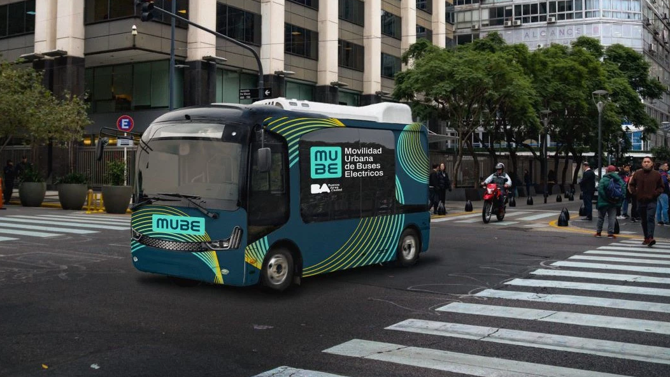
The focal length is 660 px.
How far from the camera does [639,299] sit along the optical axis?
884 cm

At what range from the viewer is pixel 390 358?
6.01m

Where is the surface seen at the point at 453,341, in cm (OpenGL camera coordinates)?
(119, -153, -671)

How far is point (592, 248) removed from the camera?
1477 cm

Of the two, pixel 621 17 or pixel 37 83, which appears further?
pixel 621 17

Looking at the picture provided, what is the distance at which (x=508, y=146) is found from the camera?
148 feet

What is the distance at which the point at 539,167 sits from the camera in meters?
58.2

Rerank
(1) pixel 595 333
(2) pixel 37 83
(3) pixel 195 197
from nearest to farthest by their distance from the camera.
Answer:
1. (1) pixel 595 333
2. (3) pixel 195 197
3. (2) pixel 37 83

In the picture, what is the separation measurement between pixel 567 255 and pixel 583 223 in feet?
28.5

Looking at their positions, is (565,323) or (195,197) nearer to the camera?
(565,323)

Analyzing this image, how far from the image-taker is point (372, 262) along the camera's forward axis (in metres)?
11.0

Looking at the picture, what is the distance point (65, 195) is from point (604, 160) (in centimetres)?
5341

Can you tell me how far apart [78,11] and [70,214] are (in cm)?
1833

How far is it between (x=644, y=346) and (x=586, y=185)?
16.8m

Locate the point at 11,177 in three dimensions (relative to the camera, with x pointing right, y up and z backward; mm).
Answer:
(-14399, 468, -29300)

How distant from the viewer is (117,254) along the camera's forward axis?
1256 centimetres

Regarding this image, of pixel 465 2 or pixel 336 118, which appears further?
pixel 465 2

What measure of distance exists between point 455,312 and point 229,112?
13.1 ft

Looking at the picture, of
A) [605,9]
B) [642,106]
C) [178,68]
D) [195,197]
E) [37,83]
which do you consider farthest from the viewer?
[605,9]

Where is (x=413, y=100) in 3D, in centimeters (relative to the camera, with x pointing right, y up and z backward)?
(428, 478, -3622)

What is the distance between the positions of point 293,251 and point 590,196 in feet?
51.9

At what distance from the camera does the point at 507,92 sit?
32483mm

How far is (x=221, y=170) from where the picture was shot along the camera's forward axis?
8823mm
